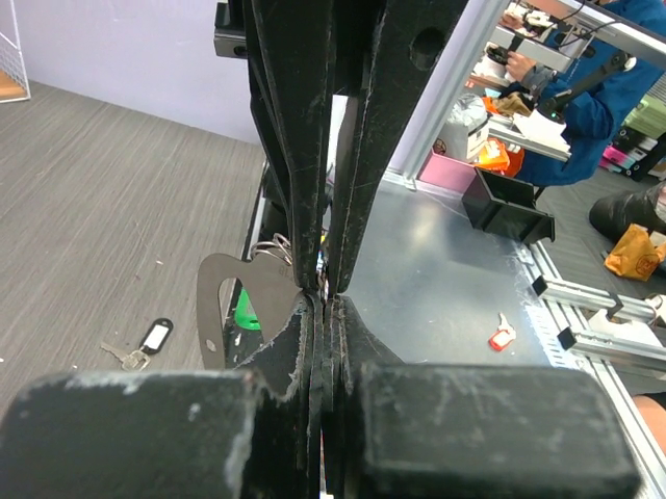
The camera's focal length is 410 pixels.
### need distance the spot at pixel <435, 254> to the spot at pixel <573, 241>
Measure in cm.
252.5

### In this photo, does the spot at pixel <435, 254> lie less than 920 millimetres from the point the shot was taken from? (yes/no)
Yes.

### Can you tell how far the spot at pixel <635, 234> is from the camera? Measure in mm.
2617

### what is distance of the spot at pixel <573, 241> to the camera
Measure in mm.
2769

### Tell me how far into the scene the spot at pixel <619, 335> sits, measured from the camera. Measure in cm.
69.6

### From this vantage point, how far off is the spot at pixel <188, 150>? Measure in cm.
70.6

